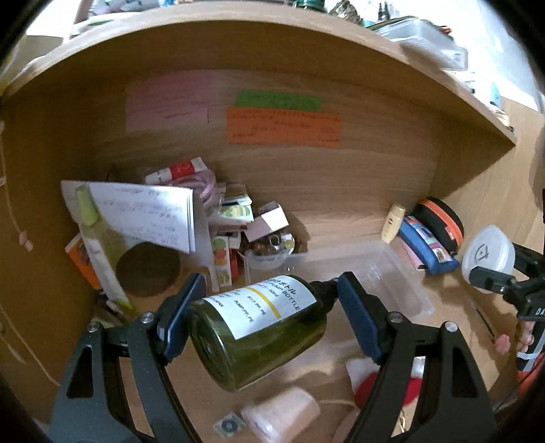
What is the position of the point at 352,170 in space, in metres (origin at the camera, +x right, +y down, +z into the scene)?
(0.147, -0.098, 0.363)

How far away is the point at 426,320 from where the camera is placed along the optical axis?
26.9cm

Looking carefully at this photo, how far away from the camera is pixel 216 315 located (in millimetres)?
72

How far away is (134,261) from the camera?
20.4cm

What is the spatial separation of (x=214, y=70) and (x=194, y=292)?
0.28 m

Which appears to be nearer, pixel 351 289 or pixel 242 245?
pixel 351 289

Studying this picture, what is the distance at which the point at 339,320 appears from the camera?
28.2cm

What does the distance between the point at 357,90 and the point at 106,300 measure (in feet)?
1.78

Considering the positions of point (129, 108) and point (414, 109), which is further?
point (414, 109)

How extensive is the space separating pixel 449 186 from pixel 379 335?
19.61 inches

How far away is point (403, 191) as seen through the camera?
1.370 ft

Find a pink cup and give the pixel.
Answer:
[283,416]

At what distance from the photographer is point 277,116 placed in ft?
0.93

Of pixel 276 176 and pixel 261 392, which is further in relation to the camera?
pixel 276 176

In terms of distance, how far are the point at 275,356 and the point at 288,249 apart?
25.9 centimetres

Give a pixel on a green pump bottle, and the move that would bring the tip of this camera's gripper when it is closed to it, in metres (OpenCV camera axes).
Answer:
(259, 331), offset (-0.005, 0.007, -0.056)

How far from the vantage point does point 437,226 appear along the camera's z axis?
0.35 meters

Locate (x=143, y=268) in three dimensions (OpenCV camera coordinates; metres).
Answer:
(-0.144, 0.050, 0.198)

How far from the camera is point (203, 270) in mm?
246
